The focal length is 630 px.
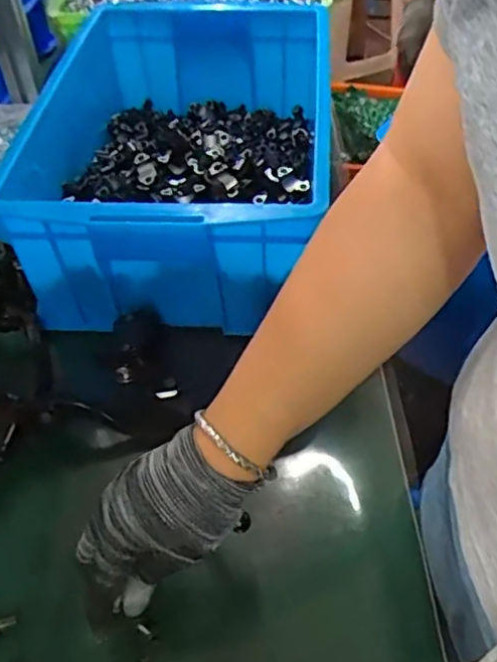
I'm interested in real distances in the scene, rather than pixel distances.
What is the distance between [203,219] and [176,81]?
41.4cm

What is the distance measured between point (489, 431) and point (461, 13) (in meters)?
0.187

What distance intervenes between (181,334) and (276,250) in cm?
13.9

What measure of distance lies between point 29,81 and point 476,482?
0.914 metres

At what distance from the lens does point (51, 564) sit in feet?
1.657

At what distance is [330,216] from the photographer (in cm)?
38.8

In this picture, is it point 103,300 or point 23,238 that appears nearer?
point 23,238

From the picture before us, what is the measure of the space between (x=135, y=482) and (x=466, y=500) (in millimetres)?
200

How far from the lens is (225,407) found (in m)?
0.401

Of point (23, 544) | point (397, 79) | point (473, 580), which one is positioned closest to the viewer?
point (473, 580)

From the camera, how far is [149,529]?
379mm

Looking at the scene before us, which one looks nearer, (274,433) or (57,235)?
(274,433)

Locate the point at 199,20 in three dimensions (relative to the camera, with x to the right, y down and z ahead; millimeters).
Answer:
(-64, -406, 828)

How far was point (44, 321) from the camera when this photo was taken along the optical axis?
0.644 meters

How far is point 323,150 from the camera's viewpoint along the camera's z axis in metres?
0.590

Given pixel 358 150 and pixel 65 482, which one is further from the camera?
pixel 358 150

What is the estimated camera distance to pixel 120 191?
66.3cm

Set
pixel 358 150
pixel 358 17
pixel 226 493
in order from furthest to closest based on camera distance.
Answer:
pixel 358 17 > pixel 358 150 > pixel 226 493

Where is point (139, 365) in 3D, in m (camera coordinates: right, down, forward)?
(-0.098, 0.031, 0.567)

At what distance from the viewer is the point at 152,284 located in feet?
1.954

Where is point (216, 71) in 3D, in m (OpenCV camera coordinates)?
(-0.043, -0.349, 0.852)

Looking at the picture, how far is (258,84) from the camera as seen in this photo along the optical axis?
863mm

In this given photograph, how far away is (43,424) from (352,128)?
1425 mm
